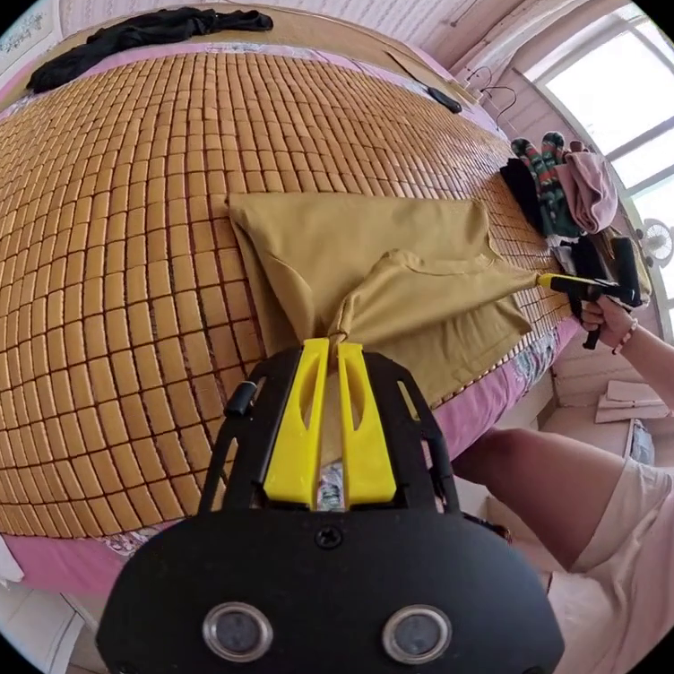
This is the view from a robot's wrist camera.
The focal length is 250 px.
### I need to know: is pixel 375,491 nearer the camera than pixel 150,342 is? Return a boolean.
true

### Need to know the nearer one: pixel 430,241 or pixel 277,311. Use a full sentence.
Comparing how far pixel 430,241 and pixel 277,311 are from the camera, the nearer is pixel 277,311.

### Depth reading at pixel 162,327? Use a full sentence.
The camera sees pixel 162,327 at a depth of 20.3 cm.

### I'd like the distance from the camera to pixel 413,366. Use a full sentence.
From the viewpoint of this photo, pixel 413,366 is 30.4 cm away.

### For this image, determine the depth of pixel 204,359. Use a full sentence.
The photo places pixel 204,359 at a depth of 21.4 cm.

### Between pixel 375,491 and pixel 150,342, what's the distance? Use a full sentence.
Pixel 375,491 and pixel 150,342 sit about 23.2 cm from each other.

### how far is pixel 277,311 from pixel 162,327 in real life
Use a full sentence.
From pixel 162,327 to pixel 277,311 it is 11.3 cm.

